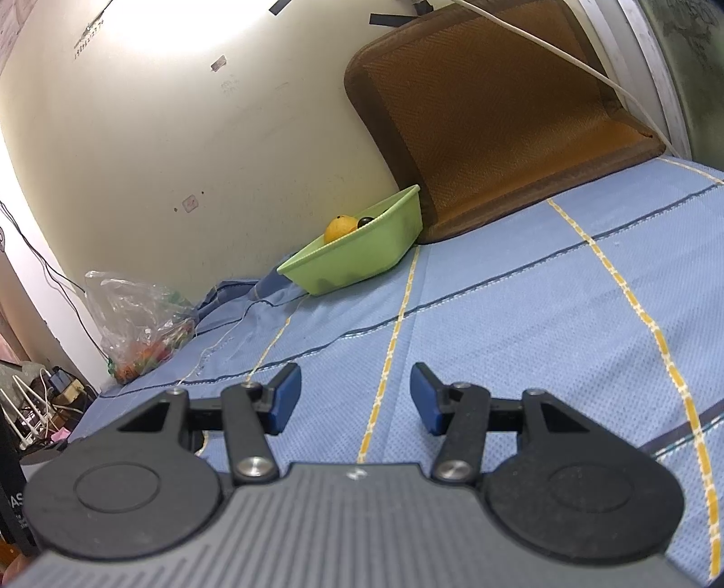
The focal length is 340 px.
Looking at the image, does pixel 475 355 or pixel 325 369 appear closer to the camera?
pixel 475 355

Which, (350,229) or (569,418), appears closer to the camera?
(569,418)

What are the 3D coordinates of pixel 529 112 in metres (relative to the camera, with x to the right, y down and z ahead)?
(0.237, -0.244, 0.365)

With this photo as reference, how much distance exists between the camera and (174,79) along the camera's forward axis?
43.7 cm

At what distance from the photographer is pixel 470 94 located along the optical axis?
1.219ft

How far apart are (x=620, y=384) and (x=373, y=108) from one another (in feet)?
1.41

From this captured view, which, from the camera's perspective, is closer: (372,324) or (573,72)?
(372,324)

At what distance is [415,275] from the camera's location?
312mm

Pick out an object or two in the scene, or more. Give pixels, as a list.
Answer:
- orange (340, 228)

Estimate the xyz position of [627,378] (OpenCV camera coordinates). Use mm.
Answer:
(116, 37, 106)

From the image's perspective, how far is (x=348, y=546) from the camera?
39 millimetres

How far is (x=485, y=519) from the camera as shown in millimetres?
42

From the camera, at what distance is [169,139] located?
494 mm

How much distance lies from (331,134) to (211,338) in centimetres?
37.5

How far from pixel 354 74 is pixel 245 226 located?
312mm

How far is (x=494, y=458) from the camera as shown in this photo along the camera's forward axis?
11.0cm

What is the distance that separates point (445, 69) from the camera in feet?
1.18

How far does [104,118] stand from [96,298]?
1.222 feet
